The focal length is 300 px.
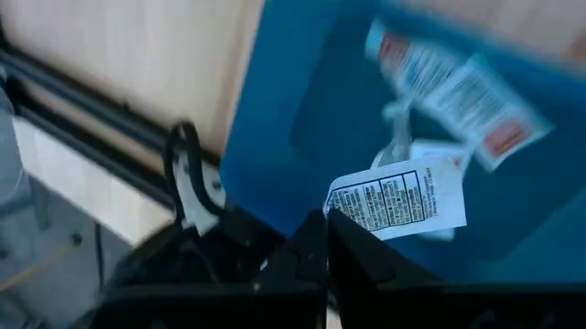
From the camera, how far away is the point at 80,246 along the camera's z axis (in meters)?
2.10

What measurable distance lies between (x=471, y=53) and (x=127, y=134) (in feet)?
0.91

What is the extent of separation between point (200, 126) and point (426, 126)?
0.592 feet

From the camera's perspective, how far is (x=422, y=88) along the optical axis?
0.536 feet

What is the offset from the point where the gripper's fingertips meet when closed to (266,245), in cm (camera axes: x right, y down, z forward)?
(-2.9, 3.2, 8.6)

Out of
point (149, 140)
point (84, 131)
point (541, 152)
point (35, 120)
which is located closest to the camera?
point (541, 152)

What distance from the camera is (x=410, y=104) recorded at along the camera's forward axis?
0.557 ft

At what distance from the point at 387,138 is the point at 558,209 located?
100 millimetres

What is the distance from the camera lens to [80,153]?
1.120ft

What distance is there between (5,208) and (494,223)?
133.39 inches

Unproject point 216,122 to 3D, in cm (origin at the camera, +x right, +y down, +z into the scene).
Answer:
(-6.6, -3.7, 24.8)

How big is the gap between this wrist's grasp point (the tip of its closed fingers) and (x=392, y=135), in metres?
0.10

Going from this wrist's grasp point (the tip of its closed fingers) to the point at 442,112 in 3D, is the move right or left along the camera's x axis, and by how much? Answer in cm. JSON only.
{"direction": "right", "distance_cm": 7.1}

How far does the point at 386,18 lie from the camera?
6.23 inches

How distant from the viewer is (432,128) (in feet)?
0.56

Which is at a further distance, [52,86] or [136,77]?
[52,86]

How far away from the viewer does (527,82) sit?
0.476 ft

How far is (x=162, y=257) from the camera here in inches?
5.18

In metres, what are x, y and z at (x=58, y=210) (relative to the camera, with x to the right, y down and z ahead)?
(-1.661, 0.304, 2.051)

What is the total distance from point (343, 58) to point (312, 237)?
129mm

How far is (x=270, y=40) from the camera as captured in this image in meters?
0.14

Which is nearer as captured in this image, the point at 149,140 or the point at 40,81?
the point at 149,140

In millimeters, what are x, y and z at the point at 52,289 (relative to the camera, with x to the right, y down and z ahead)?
(-2255, 1135, 2722)

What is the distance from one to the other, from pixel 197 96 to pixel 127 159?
128 mm

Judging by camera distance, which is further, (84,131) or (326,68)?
(84,131)

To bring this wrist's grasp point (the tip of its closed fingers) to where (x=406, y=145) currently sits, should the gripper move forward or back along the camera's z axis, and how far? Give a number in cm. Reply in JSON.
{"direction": "forward", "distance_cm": 6.6}

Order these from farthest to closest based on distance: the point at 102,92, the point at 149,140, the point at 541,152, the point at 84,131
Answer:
1. the point at 84,131
2. the point at 102,92
3. the point at 149,140
4. the point at 541,152
